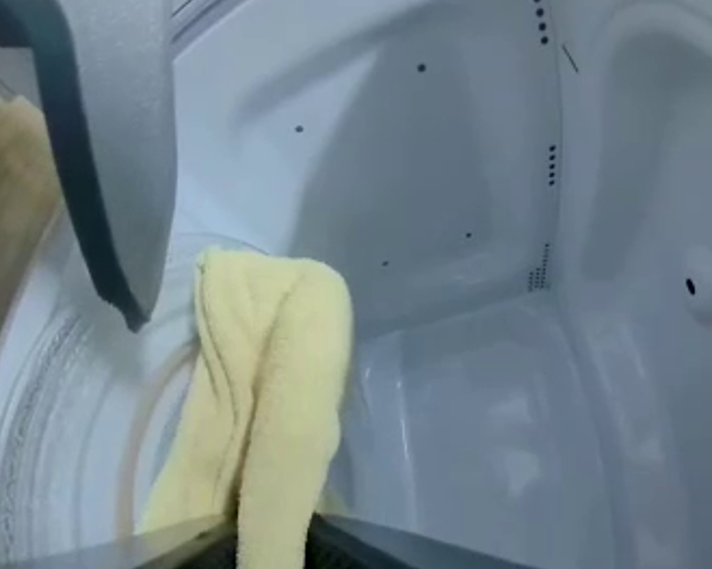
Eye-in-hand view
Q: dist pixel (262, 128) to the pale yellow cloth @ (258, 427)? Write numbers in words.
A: fourteen centimetres
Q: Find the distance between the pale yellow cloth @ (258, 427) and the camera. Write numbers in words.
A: nine centimetres
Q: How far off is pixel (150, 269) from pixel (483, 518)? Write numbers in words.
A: twenty-seven centimetres
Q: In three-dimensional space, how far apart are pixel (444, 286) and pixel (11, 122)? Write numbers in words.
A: thirty-one centimetres
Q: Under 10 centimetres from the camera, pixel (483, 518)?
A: no
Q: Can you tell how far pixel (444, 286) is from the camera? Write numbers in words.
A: twenty-eight centimetres
